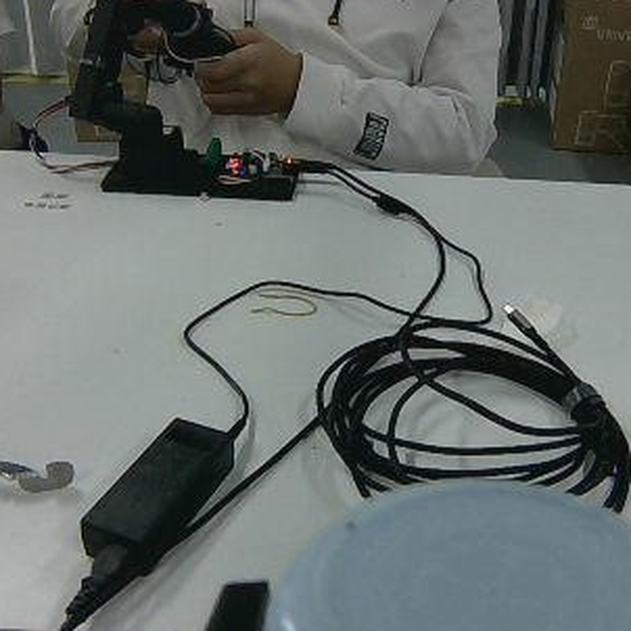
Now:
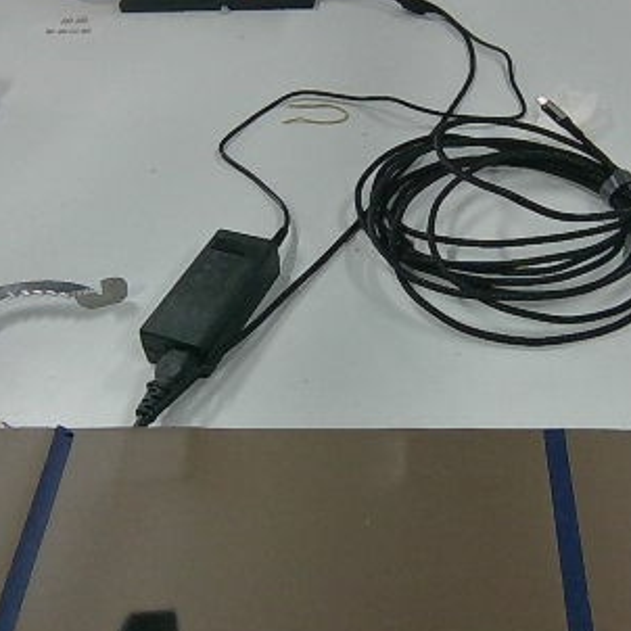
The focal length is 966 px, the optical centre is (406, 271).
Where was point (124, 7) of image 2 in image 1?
[106, 186]
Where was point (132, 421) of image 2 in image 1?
[61, 620]
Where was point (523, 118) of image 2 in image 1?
[488, 324]
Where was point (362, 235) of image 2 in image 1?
[321, 432]
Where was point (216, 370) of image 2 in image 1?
[156, 569]
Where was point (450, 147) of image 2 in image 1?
[414, 348]
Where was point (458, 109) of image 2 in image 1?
[425, 311]
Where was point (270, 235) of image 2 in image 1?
[227, 427]
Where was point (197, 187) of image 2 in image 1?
[158, 371]
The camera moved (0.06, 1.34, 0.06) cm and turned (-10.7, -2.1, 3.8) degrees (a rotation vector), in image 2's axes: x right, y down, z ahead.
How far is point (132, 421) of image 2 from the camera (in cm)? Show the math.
Same point in image 1: (61, 620)
Lens distortion: small
Without the rotation = (61, 620) rotated by (10.7, 2.1, -3.8) degrees = (133, 443)
Shift in y = 443 - 421 = 22 px
Pixels from centre = 443 - 271 = 172 px
Depth = (focal length · move down - pixels from centre · move ahead) / shift = (966 · 1.34 - 172 · 0.06) / 22 = (1294.44 - 10.32) / 22 = 1284.12 / 22 = 58.4 cm
